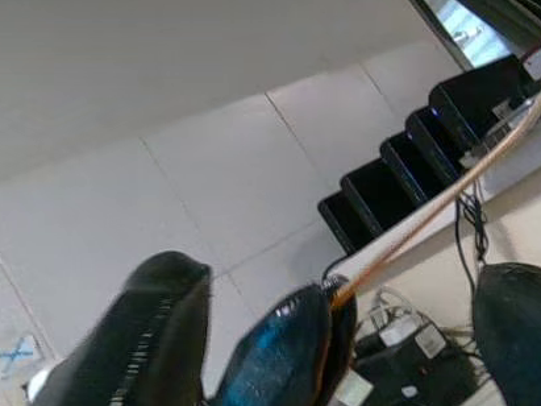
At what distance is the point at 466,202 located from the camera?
0.61 metres

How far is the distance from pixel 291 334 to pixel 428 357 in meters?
0.65

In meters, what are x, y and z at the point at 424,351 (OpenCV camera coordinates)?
(0.215, 0.208, 0.720)

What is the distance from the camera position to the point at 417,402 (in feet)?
2.25

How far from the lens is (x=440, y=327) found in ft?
2.52

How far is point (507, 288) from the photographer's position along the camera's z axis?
0.09 meters

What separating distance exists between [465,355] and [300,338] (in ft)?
2.21

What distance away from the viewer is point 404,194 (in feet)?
2.79

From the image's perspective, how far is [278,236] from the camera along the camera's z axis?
982mm

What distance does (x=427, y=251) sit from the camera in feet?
2.45

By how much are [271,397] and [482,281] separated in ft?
0.21

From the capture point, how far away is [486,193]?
584 mm

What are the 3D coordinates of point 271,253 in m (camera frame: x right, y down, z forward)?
(0.001, 0.092, 0.962)

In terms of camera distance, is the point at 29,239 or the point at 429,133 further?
the point at 29,239

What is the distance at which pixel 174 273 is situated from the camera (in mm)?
85

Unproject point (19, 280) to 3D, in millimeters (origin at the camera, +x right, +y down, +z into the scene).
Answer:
(-382, 118, 821)

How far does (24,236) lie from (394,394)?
612 mm
